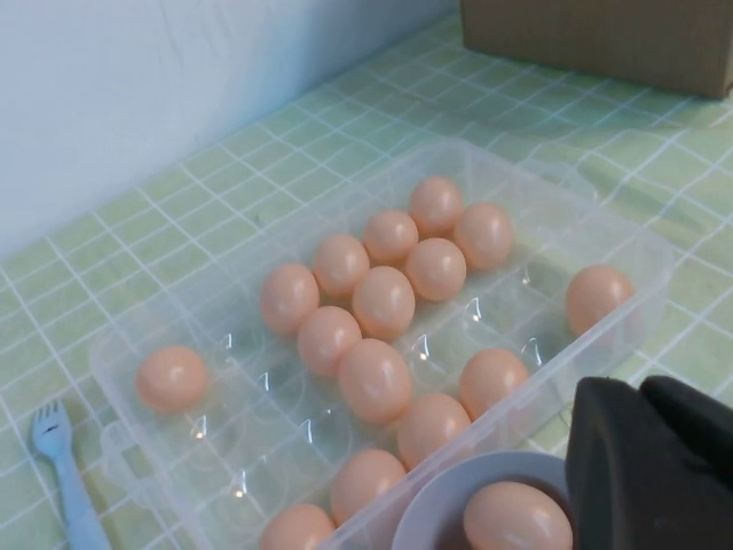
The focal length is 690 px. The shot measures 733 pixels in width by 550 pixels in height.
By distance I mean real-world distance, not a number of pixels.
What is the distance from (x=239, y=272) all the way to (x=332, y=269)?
0.07 m

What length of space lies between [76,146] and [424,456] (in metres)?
0.47

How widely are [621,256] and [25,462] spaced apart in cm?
43.2

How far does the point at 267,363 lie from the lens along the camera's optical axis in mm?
496

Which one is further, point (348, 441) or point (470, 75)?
point (470, 75)

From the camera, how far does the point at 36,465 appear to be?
48.1 centimetres

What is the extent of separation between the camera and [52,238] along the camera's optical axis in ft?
2.25

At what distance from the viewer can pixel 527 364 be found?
1.495 ft

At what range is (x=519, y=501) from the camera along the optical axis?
1.128 ft

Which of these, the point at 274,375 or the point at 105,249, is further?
the point at 105,249

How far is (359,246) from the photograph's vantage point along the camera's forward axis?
508mm

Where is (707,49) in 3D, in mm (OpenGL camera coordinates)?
(290, 199, -603)

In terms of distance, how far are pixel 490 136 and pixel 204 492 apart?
41.7 cm

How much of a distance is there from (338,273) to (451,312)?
87mm

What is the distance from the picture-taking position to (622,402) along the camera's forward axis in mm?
101

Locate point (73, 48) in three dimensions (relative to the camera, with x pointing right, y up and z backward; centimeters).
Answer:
(-26.0, 20.6, -62.0)

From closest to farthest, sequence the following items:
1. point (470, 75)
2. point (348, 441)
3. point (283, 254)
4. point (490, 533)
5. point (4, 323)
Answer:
point (490, 533)
point (348, 441)
point (283, 254)
point (4, 323)
point (470, 75)

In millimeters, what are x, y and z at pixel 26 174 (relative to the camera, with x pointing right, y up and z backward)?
(-316, 99, -649)

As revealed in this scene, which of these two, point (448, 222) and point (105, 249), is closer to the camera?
point (448, 222)

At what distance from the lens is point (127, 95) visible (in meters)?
0.67

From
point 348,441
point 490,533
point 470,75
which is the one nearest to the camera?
point 490,533

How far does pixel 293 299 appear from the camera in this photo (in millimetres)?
474
